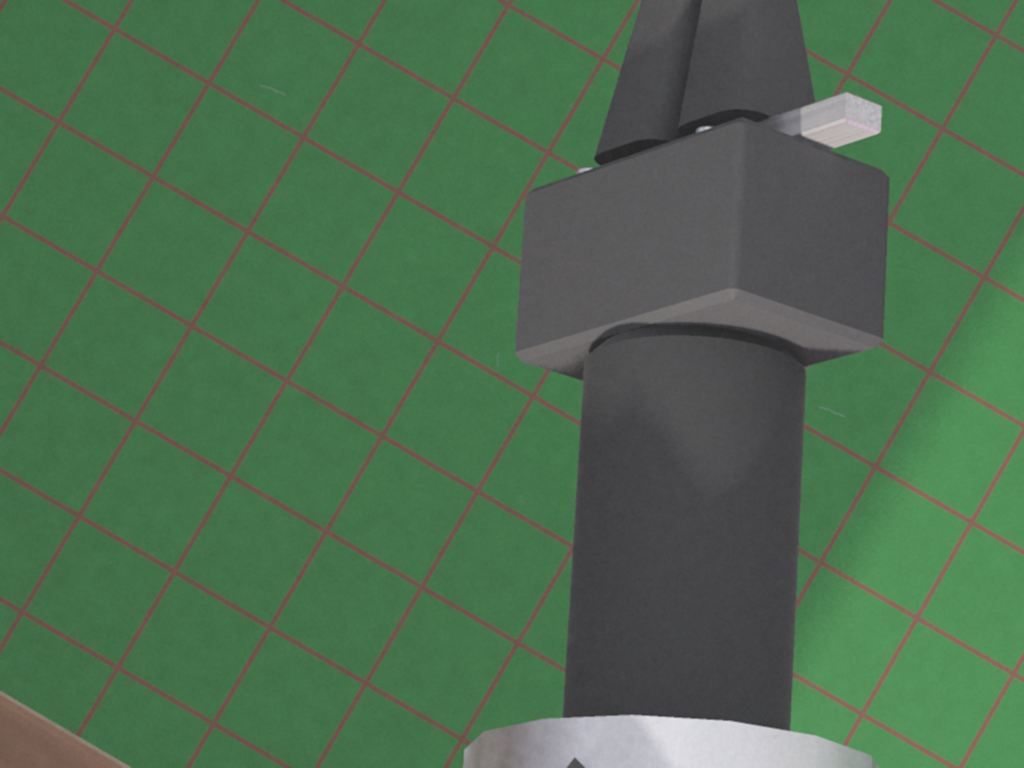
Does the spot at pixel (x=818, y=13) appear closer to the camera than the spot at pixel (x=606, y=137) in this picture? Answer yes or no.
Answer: No.
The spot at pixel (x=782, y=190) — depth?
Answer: Approximately 754 millimeters.
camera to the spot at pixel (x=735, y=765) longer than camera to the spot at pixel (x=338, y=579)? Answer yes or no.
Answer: No.
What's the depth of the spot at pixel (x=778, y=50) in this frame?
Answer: Approximately 777 millimeters.
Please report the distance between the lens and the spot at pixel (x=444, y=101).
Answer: Approximately 2044 millimeters.
